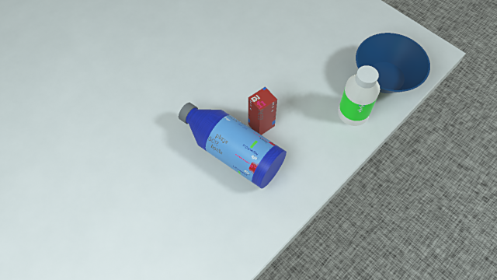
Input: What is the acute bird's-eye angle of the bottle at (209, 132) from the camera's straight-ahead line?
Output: about 53°
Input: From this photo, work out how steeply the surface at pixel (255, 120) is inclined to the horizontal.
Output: about 90°
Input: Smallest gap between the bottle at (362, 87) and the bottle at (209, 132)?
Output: about 12 cm
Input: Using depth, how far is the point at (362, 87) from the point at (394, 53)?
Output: about 16 cm
